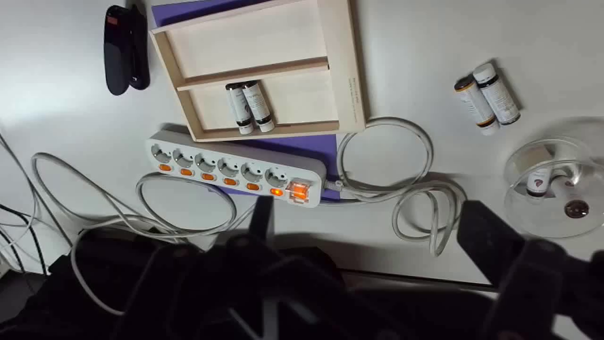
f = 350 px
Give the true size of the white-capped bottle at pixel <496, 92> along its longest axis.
approx. 82 mm
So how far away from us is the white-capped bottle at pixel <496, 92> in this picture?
approx. 416 mm
